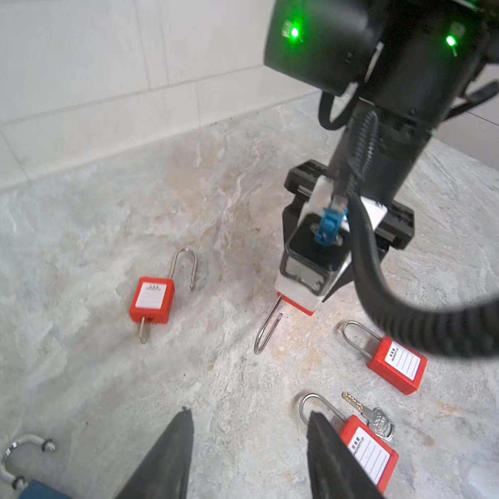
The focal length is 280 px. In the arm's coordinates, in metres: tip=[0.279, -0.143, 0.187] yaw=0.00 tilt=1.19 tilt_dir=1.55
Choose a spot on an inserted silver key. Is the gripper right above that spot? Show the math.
Inserted silver key: at (144, 331)
Going straight down, the gripper lands at: (233, 487)
Error right in the image ≈ -0.100 m
Error up in the image ≈ 0.126 m
Image right, in the arm's axes = (cos(yaw), sin(yaw)) = (cos(0.00), sin(0.00)) = (1.000, 0.000)
Image up, in the arm's axes = (-sin(yaw), cos(yaw)) = (0.000, 1.000)
Move = error right × image right + error up × image up = -0.100 × (1.000, 0.000) + 0.126 × (0.000, 1.000) = (-0.100, 0.126) m
Target = tip + move = (0.279, -0.143) + (-0.100, 0.126) = (0.179, -0.017) m
Length of the move = √((-0.100)² + 0.126²) = 0.161 m
Lined up (within 0.02 m)? 0.161 ≥ 0.02, so no
